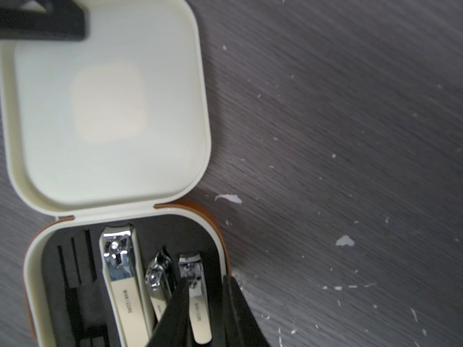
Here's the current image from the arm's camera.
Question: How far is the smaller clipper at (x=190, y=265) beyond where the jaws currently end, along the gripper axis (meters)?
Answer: 0.008 meters

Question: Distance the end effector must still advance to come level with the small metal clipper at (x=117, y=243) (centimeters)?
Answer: 1.1 centimeters

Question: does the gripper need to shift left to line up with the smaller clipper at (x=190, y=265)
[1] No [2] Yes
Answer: 2

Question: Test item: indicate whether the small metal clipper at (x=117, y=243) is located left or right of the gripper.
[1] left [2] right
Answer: 1

